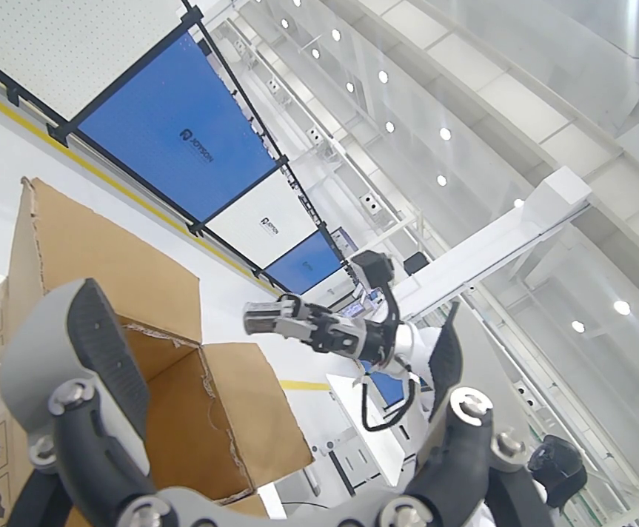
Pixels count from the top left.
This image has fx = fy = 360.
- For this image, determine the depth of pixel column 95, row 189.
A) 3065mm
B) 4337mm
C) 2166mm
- C
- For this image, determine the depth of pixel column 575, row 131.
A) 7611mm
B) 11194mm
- A
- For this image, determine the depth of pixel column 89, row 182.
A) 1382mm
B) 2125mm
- B
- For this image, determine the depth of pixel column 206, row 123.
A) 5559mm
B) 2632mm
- B
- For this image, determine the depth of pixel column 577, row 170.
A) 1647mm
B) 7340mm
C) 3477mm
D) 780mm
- B
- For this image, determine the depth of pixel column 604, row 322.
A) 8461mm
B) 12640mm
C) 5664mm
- A
